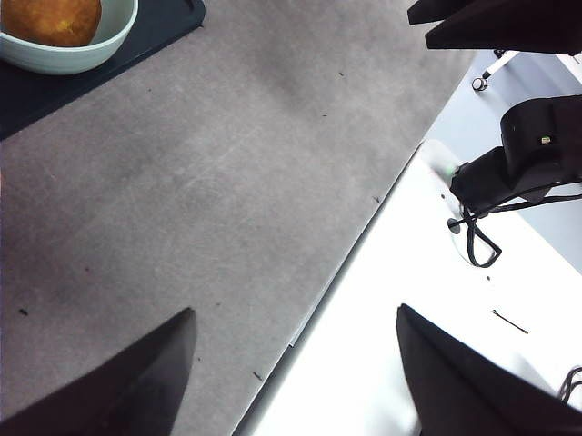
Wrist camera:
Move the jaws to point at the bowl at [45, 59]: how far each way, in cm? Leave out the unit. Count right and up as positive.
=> [-16.6, 7.4]
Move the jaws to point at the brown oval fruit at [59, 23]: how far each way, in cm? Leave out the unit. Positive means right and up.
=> [-17.2, 9.9]
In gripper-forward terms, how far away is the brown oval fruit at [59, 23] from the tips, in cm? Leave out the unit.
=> 22.1
